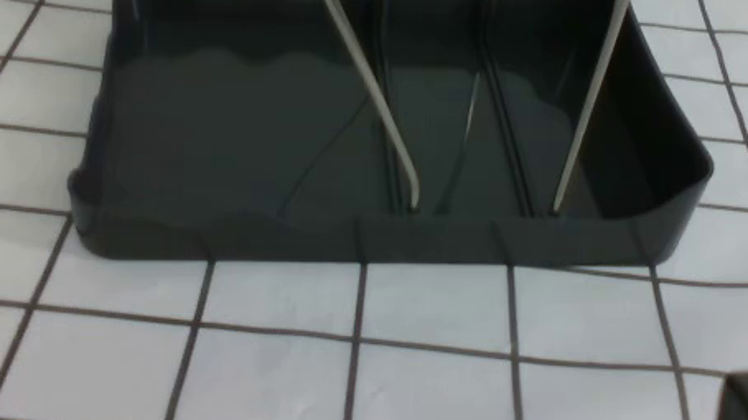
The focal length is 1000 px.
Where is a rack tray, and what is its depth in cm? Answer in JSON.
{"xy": [249, 139], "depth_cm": 37.8}
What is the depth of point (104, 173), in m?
0.357
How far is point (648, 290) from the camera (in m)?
0.344
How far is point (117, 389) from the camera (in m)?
0.293
